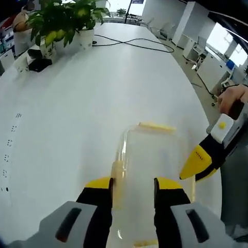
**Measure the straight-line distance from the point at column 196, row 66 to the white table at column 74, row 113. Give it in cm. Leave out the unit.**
335.3

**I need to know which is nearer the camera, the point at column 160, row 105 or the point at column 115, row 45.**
point at column 160, row 105

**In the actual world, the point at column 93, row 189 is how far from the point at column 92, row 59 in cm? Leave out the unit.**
43.4

